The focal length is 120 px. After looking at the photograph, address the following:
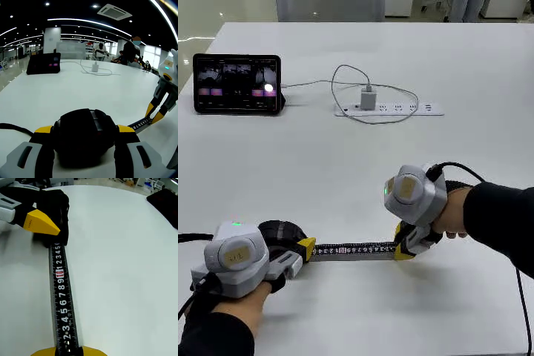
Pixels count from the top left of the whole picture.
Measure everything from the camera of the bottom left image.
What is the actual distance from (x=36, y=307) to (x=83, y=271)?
0.273ft

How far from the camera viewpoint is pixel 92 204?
29.3 cm

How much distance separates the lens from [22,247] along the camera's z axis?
186mm

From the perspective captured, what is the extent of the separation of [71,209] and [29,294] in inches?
8.97

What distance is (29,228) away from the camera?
136mm

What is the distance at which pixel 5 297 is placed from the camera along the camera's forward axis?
130mm

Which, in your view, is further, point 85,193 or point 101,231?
point 85,193

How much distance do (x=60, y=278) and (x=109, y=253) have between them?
100 millimetres

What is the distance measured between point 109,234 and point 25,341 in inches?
8.96

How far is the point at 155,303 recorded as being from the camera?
0.156 metres

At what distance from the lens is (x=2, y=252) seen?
177 mm

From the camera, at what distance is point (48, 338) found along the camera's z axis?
11.0 cm

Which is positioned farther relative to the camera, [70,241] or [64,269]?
[70,241]

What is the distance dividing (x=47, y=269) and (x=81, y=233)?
0.097 m

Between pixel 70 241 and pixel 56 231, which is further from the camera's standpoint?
pixel 70 241

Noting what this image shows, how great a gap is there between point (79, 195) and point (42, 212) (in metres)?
0.255

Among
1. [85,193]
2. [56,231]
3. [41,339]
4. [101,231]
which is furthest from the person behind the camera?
[85,193]

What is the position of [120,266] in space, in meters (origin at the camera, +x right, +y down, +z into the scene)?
(0.051, -0.003, 0.182)

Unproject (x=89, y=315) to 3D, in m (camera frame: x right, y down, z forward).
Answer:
(0.002, 0.060, 0.134)

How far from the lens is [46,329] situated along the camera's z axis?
117mm

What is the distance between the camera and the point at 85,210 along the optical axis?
0.269 meters

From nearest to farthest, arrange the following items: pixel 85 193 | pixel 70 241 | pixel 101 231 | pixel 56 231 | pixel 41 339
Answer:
pixel 41 339, pixel 56 231, pixel 70 241, pixel 101 231, pixel 85 193

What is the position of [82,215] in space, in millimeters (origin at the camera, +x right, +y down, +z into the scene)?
(-11, -122, 252)
